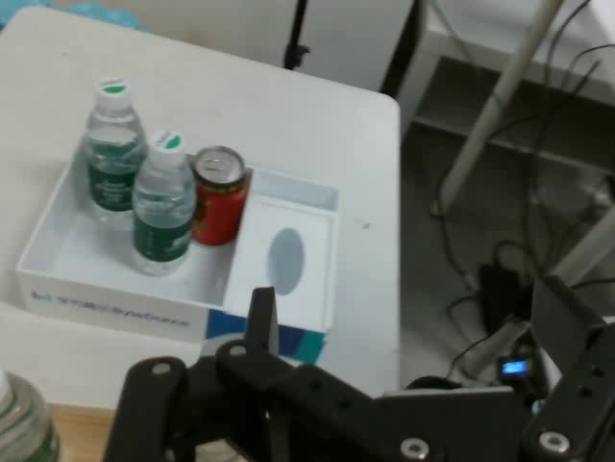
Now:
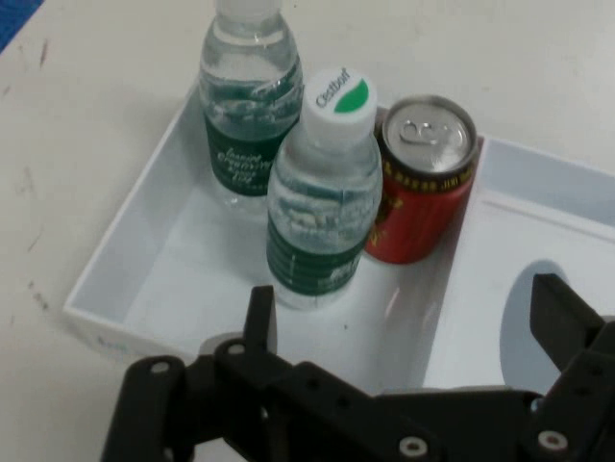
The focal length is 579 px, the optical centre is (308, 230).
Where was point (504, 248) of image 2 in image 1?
[267, 224]
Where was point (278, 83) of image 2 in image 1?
[132, 141]
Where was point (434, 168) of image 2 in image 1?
[224, 181]
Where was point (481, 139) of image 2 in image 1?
[251, 169]
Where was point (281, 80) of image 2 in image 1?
[133, 139]
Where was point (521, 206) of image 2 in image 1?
[275, 202]
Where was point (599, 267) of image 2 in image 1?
[316, 229]
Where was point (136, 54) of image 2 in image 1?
[24, 132]
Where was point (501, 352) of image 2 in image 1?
[267, 273]
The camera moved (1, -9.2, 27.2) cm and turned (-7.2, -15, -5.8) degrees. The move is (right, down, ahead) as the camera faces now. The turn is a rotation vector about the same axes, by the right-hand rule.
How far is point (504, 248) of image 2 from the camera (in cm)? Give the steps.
Match in image 1: (267, 224)
Lens distortion: small
With the camera's turn undone = (267, 224) rotated by (7.2, 15, 5.8) degrees = (425, 153)
Disparity in y = 153 - 248 = -95 px
Pixels from centre = 153 - 230 = -77 px
Depth = (focal length * move down - pixels from centre * move ahead) / disparity = (579 * (-9.2) - (-77) * 27.2) / (-95) = (-5326.8 - (-2094.4)) / (-95) = -3232.4 / (-95) = 34.0 cm
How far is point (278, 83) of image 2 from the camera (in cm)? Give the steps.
Match in image 1: (132, 141)
Lens distortion: small
With the camera's turn undone = (132, 141) rotated by (7.2, 15, 5.8) degrees = (299, 60)
Disparity in y = 60 - 83 = -23 px
Pixels from centre = 60 - 230 = -170 px
Depth = (focal length * move down - pixels from centre * move ahead) / disparity = (579 * (-9.2) - (-170) * 27.2) / (-23) = (-5326.8 - (-4624)) / (-23) = -702.8 / (-23) = 30.6 cm
